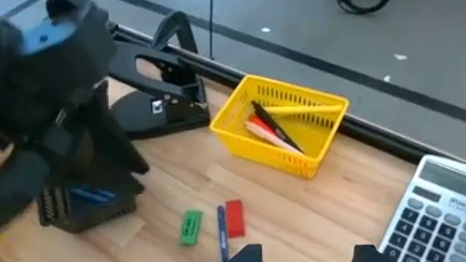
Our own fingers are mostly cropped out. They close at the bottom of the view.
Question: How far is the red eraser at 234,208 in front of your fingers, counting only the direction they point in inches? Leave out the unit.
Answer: 14.5

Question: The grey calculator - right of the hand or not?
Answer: yes

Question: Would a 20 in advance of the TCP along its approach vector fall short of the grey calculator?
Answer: no

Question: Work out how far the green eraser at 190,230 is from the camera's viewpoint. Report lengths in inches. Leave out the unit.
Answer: 19.3

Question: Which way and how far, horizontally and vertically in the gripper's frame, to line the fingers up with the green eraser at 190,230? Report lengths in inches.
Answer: left: 4.4, down: 6.3

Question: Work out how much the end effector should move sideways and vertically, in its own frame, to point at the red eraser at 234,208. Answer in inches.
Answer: left: 2.4, down: 5.5

